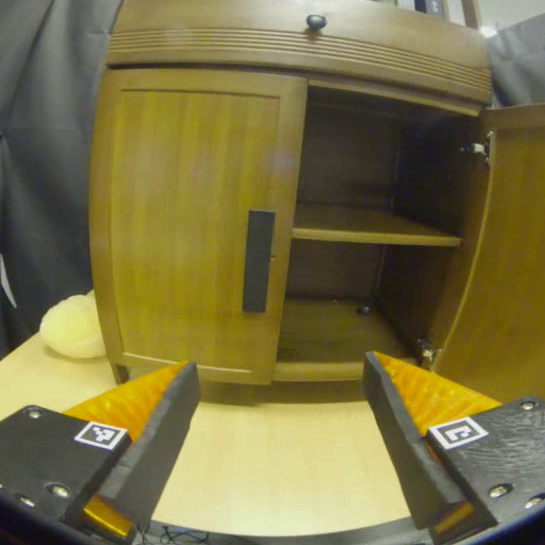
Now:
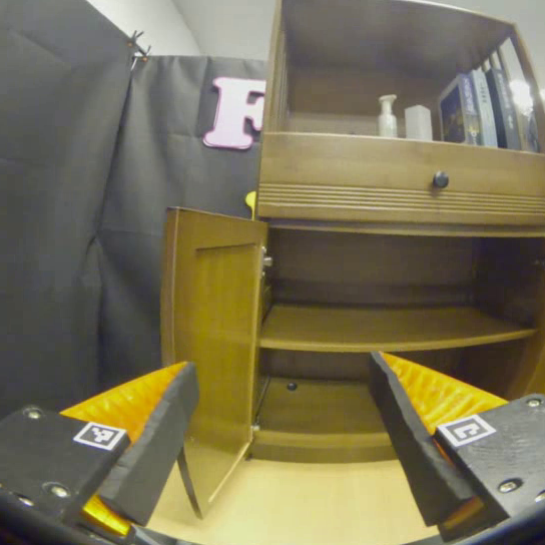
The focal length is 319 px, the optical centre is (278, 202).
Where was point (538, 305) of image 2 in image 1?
[465, 205]
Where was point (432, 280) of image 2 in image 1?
[342, 177]
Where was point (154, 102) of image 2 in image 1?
[75, 8]
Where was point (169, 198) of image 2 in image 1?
[75, 97]
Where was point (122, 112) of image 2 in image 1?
[42, 20]
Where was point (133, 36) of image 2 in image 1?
out of view
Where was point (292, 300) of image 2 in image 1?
hidden
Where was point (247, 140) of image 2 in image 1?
hidden
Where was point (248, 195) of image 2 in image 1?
hidden
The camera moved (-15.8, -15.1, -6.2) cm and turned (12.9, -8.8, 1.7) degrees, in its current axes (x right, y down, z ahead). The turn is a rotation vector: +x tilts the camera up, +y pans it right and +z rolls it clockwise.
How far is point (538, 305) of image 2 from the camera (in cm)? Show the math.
Match in image 1: (465, 205)
Lens distortion: too large to triangulate
Estimated depth ≈ 44.0 cm
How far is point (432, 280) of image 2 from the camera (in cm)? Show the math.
Match in image 1: (342, 177)
Lens distortion: too large to triangulate
Estimated depth ≈ 80.7 cm
